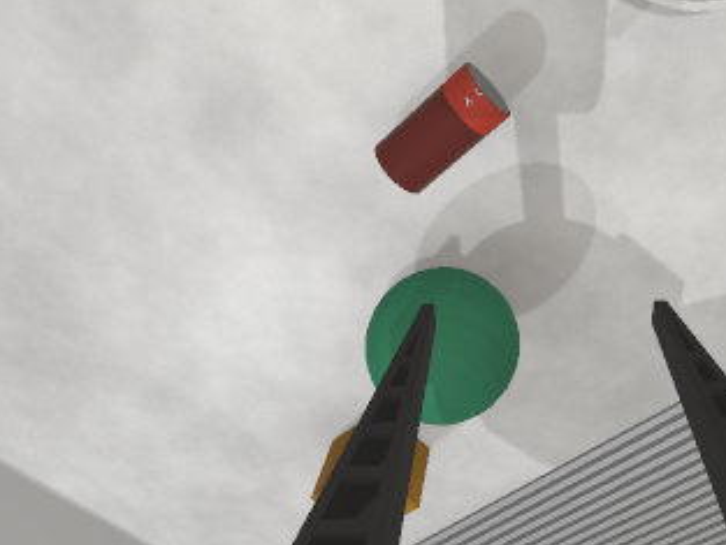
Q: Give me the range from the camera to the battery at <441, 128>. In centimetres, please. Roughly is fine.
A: 20 centimetres
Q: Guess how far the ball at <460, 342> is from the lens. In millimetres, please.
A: 206 millimetres
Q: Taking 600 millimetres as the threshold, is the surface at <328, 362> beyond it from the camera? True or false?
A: false
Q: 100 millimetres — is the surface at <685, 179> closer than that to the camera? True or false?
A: false
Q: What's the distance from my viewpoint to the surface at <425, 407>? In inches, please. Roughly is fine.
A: 8 inches
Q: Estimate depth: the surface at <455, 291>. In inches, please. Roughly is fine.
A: 8 inches
